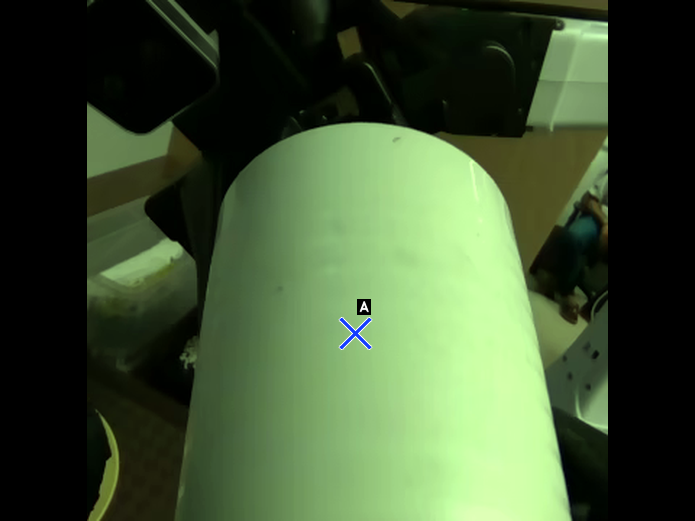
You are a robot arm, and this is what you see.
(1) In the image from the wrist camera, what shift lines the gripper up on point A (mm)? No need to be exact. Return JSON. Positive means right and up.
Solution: {"right_mm": 7, "up_mm": 31}
